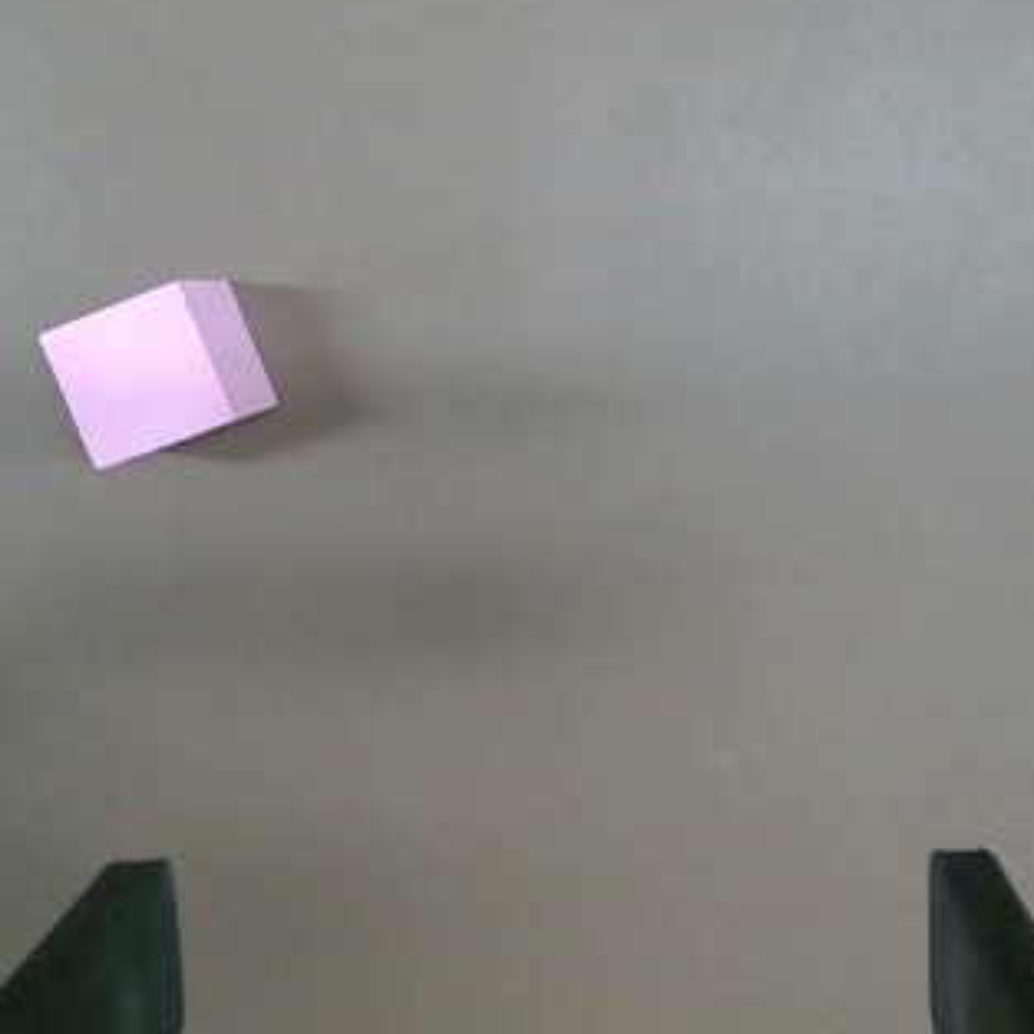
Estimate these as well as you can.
**Question:** the pink block at column 160, row 368, width
Answer in inches.
**Answer:** 3.1 inches.

**Question:** How far is the pink block at column 160, row 368 from me, looking through this camera in inches?
**Answer:** 19.8 inches.

